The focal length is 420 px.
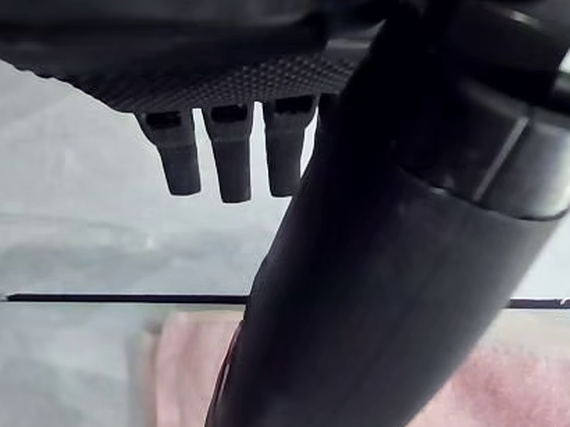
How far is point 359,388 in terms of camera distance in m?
0.06

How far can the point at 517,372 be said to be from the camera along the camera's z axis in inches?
8.70

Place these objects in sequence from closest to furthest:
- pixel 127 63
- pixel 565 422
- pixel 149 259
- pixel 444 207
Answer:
pixel 444 207
pixel 127 63
pixel 565 422
pixel 149 259

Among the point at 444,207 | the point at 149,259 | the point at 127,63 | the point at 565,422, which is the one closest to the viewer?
the point at 444,207

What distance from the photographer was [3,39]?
5.6cm

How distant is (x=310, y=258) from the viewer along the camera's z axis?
0.05m

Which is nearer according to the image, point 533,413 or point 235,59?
point 235,59

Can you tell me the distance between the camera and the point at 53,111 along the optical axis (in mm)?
328

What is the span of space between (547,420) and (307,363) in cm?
21.8

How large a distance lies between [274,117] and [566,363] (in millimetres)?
204

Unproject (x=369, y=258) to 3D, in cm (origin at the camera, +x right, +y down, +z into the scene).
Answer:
(1.0, 0.5, 4.9)

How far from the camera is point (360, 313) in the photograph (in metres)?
0.05

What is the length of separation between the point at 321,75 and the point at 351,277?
0.133 ft

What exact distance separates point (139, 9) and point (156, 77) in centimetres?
2.2

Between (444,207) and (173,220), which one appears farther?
(173,220)

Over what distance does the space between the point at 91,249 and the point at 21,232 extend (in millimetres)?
61

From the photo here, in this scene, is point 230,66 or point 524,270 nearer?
point 524,270

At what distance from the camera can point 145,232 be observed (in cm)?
31.1

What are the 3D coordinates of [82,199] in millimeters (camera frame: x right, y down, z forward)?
(-156, -11, 319)

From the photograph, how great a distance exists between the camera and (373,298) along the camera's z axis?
0.05 m

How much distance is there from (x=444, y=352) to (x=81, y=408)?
1.081 feet

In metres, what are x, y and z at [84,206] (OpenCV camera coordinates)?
(-0.155, -0.005, 0.319)

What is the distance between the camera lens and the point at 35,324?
1.039ft
